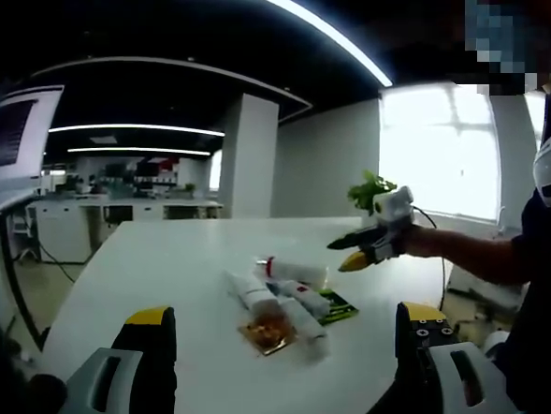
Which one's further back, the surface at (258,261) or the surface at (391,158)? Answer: The surface at (391,158).
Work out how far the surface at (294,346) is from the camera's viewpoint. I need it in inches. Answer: Approx. 7.8 inches.
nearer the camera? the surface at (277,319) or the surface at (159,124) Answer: The surface at (277,319).
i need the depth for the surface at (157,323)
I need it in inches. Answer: Approx. 2.9 inches.
